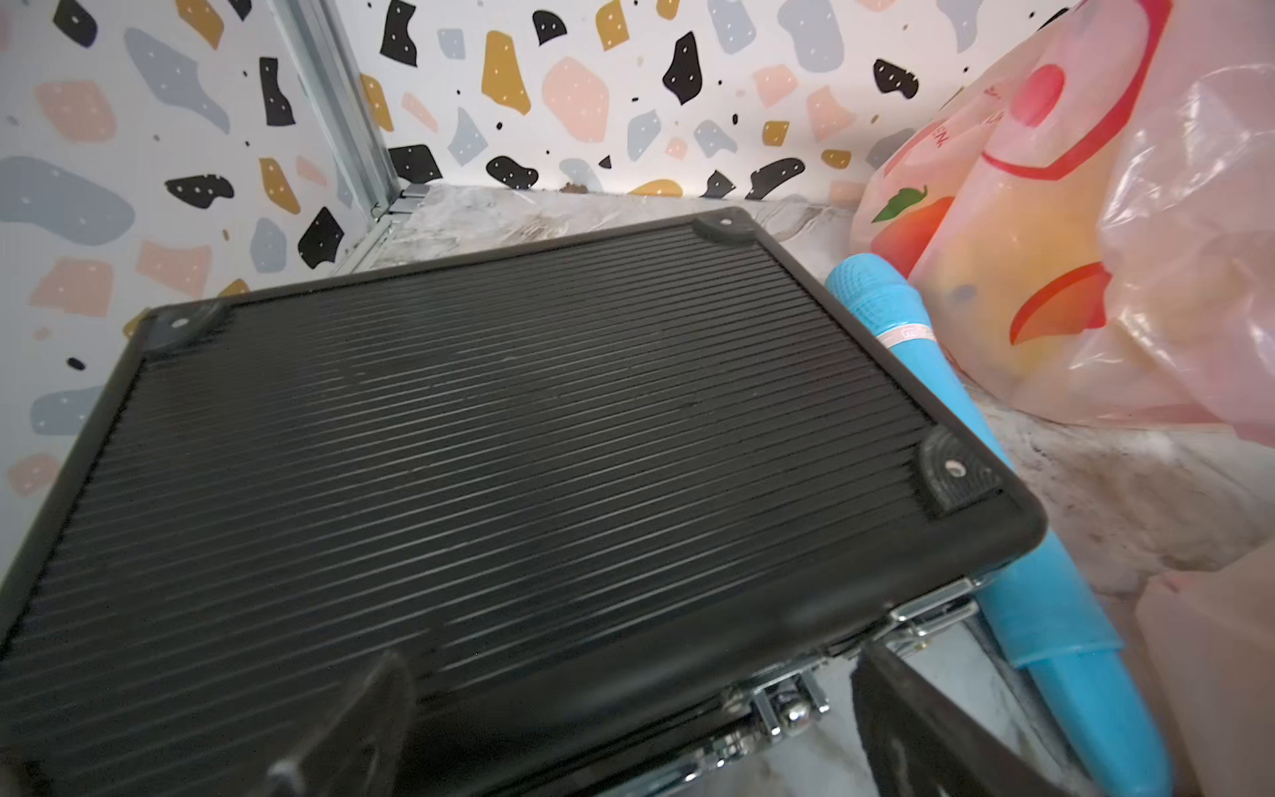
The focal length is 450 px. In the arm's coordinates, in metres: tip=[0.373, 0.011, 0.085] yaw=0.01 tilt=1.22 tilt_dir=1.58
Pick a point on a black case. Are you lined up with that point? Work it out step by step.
Black case: pixel (484, 428)
Where the gripper would land if lowered vertically: (630, 685)
Gap right in the picture ≈ -0.049 m
Gap up in the picture ≈ 0.073 m
Picture right, in the arm's axes = (cos(yaw), sin(yaw)) = (cos(0.01), sin(0.01)) = (1.000, 0.010)
Picture up, in the arm's axes = (-sin(yaw), cos(yaw)) = (-0.010, 1.000)
Move = gap right × picture right + gap up × picture up = -0.049 × (1.000, 0.010) + 0.073 × (-0.010, 1.000) = (-0.050, 0.073) m
Target = tip + move = (0.373, 0.011) + (-0.050, 0.073) = (0.323, 0.084) m
Length of the move = √((-0.050)² + 0.073²) = 0.088 m
Lined up (within 0.02 m)? 0.088 ≥ 0.02, so no
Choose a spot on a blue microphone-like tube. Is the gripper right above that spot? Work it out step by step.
Blue microphone-like tube: pixel (1051, 605)
Where the gripper would land if lowered vertically: (630, 685)
Gap right in the picture ≈ 0.141 m
Gap up in the picture ≈ 0.030 m
Picture right, in the arm's axes = (cos(yaw), sin(yaw)) = (cos(0.01), sin(0.01)) = (1.000, 0.010)
Picture up, in the arm's axes = (-sin(yaw), cos(yaw)) = (-0.010, 1.000)
Move = gap right × picture right + gap up × picture up = 0.141 × (1.000, 0.010) + 0.030 × (-0.010, 1.000) = (0.141, 0.031) m
Target = tip + move = (0.373, 0.011) + (0.141, 0.031) = (0.514, 0.042) m
Length of the move = √(0.141² + 0.031²) = 0.144 m
Lined up (within 0.02 m)? 0.144 ≥ 0.02, so no
